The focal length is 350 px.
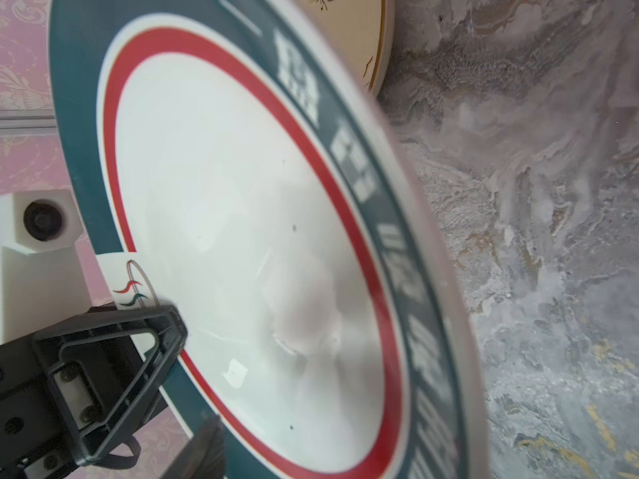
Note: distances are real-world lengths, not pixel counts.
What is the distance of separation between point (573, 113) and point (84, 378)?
281 millimetres

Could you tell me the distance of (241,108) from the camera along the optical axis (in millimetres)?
78

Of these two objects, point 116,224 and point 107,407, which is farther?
point 107,407

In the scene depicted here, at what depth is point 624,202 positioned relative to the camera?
170 mm

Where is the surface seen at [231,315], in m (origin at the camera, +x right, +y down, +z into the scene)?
(-0.034, 0.027, 0.134)

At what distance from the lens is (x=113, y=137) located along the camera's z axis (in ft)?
0.41

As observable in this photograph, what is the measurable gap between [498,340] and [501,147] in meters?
0.12

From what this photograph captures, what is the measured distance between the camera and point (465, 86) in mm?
222

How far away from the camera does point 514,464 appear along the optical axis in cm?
24.4

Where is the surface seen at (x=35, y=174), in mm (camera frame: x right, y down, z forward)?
(-628, -134, 759)

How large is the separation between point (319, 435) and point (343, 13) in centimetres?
28.9

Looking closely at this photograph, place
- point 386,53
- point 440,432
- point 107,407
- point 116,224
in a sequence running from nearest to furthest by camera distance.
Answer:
1. point 440,432
2. point 116,224
3. point 107,407
4. point 386,53

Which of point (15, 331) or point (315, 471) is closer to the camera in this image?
point (315, 471)

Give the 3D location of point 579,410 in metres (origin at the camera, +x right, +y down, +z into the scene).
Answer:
(0.150, 0.092, 0.204)

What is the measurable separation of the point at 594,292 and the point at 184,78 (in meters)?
0.21

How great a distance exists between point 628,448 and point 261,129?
0.797ft

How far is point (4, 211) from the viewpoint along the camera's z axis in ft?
0.58

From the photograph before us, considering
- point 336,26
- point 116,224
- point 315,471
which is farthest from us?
point 336,26

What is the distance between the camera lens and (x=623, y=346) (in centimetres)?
18.1

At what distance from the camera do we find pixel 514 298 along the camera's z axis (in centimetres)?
22.2

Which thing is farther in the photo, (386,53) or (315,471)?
(386,53)

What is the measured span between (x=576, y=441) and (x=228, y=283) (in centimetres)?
22.4

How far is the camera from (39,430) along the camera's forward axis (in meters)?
0.17
